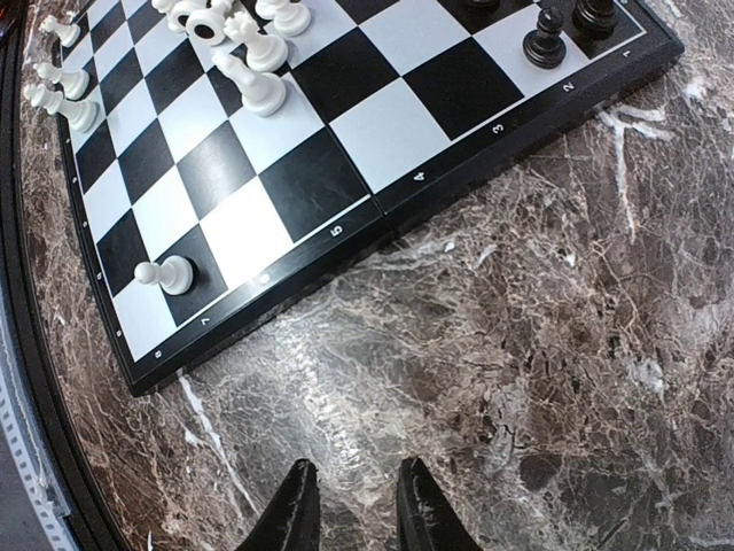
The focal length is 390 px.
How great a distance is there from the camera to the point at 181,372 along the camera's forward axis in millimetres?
160

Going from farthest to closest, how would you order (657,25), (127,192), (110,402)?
(110,402) > (127,192) > (657,25)

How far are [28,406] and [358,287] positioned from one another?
26.8 centimetres

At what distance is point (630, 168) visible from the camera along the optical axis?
0.392ft

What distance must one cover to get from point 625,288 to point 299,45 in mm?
157

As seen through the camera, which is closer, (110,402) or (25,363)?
(110,402)

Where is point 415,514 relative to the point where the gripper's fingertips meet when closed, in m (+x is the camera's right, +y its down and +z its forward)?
(0.012, -0.004, -0.025)

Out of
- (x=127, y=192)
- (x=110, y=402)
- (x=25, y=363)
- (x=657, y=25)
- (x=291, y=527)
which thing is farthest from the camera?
(x=25, y=363)

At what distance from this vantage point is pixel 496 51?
0.391 ft

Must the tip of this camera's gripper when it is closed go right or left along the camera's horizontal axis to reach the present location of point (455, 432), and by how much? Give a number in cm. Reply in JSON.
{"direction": "right", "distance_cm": 3.6}

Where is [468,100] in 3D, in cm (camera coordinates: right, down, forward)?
(3.8, -6.0, 12.2)

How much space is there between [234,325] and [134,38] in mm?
176

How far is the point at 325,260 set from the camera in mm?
135

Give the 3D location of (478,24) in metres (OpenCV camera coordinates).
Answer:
(0.045, -0.093, 0.121)

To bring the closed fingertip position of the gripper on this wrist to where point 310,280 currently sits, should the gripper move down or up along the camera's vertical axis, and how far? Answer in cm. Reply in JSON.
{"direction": "up", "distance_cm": 5.0}

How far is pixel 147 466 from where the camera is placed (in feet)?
0.575

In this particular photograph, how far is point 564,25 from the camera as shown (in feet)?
0.367

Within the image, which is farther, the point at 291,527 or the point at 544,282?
the point at 544,282

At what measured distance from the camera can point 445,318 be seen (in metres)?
0.138

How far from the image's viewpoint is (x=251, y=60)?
13.8cm

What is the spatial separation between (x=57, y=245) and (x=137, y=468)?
0.148 meters

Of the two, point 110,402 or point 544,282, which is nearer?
point 544,282

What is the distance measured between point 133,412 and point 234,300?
0.337 ft

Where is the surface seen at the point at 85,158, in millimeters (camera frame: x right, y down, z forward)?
(-150, -65, 176)

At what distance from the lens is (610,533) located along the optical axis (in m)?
0.114

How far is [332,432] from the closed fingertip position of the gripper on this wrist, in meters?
0.056

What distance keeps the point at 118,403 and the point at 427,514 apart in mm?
186
